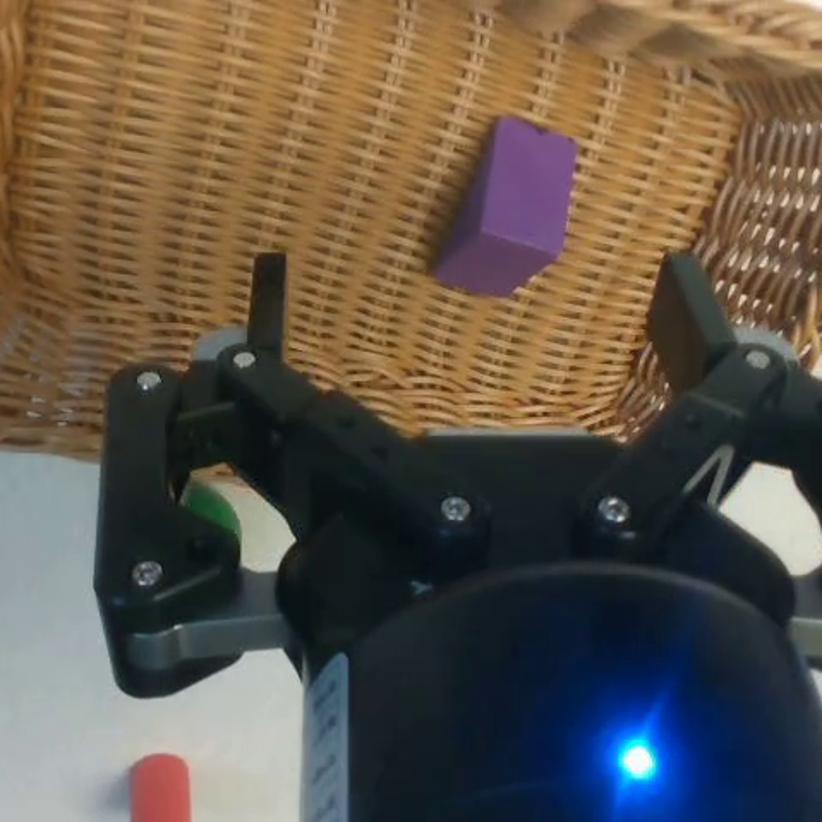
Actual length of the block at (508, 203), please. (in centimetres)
6.0 centimetres
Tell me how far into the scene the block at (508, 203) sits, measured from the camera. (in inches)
13.2 inches
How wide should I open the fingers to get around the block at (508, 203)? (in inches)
1.4 inches
